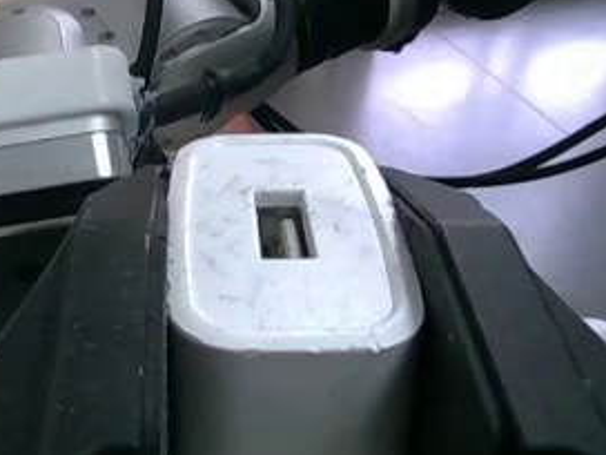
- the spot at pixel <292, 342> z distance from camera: 2.9 in.
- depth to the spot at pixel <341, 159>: 3.7 in.
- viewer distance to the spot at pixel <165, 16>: 10.8 in.
